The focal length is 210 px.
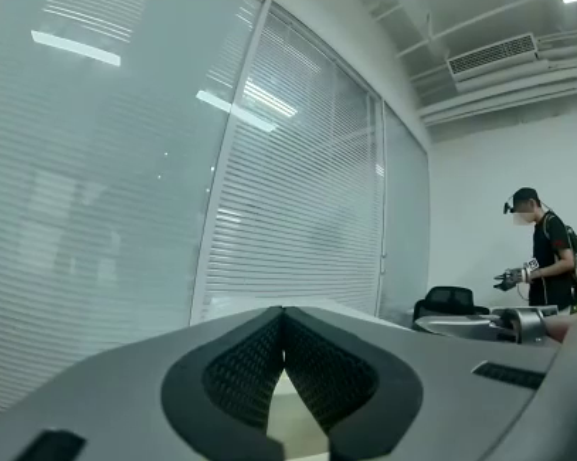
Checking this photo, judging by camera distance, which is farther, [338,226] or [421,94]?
[421,94]

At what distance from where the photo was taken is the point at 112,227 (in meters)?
0.43

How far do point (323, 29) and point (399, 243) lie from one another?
56.23 inches

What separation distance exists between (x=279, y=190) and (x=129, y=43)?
0.69m

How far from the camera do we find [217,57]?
57.2cm

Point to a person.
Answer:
(547,254)

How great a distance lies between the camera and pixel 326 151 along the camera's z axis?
920 mm

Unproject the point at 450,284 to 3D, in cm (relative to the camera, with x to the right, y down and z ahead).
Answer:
(144.3, 51.3, 167.4)

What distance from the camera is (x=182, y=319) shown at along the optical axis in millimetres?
550

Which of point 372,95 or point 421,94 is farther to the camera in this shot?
point 421,94

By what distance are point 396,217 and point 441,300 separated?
593 mm

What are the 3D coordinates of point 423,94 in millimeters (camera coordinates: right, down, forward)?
(1532, -1476, 1889)

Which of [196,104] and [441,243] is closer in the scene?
[196,104]

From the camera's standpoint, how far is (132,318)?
0.46 metres

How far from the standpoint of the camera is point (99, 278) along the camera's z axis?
0.41m

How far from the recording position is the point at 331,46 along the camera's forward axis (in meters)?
0.95

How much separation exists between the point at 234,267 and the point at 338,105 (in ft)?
3.07

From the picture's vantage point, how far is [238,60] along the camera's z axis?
0.62 meters
